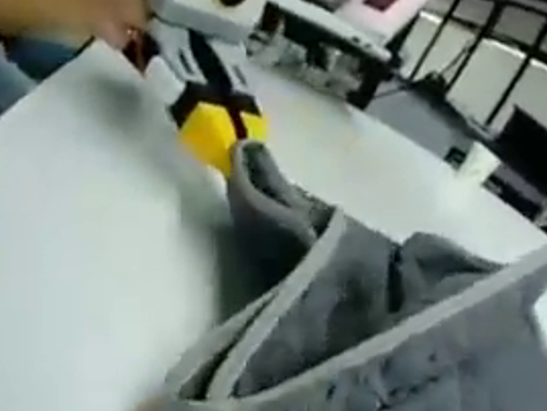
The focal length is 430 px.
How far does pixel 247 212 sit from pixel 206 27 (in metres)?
0.160

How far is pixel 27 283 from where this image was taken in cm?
15.2

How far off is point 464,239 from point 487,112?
4456mm

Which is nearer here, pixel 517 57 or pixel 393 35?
pixel 393 35

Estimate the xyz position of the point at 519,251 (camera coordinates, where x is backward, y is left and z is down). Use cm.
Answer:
(-67.3, -43.9, 6.9)

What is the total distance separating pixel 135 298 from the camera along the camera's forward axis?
177 mm

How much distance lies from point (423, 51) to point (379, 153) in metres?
5.825

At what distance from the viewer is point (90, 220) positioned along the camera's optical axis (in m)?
0.203

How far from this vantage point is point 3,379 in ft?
0.374

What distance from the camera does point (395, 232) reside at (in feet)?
1.303

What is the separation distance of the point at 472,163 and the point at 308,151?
1.803 feet

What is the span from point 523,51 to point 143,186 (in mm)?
4966

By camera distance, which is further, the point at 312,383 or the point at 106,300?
the point at 106,300

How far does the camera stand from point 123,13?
316 millimetres

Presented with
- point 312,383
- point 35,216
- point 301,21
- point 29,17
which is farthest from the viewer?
point 301,21

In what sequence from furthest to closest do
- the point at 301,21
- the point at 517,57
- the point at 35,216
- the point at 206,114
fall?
the point at 517,57 → the point at 301,21 → the point at 206,114 → the point at 35,216

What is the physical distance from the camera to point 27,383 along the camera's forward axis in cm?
11.8

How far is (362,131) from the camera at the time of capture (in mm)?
691

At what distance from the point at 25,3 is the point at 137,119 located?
16.6 cm

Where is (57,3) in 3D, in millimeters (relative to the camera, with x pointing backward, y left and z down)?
(-319, 182, -186)

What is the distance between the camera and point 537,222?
8.111 ft

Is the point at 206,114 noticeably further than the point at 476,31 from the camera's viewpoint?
No

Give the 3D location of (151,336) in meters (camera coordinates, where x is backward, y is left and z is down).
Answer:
(-0.165, 0.049, 0.054)
